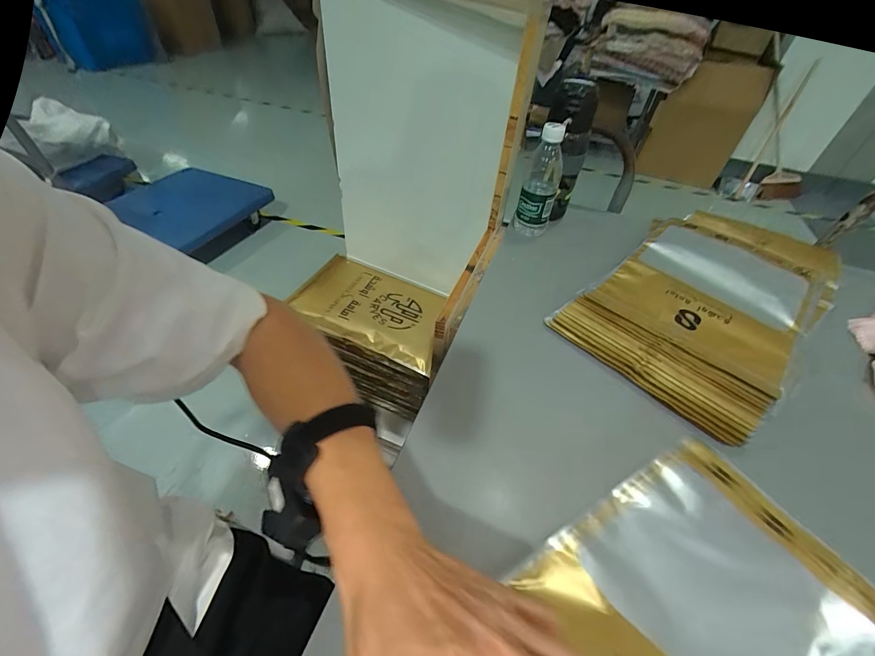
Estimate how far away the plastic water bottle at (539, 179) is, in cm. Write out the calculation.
Edge pixels: (558, 122), (526, 235)
Actual size ≈ 19.7 cm
Size in the image = √((558 - 526)² + (235 - 122)²) = 117 px
Focal length ≈ 380 px
Depth = focal length × actual size / size in the image = 380 × 19.7 / 117 = 64.0 cm
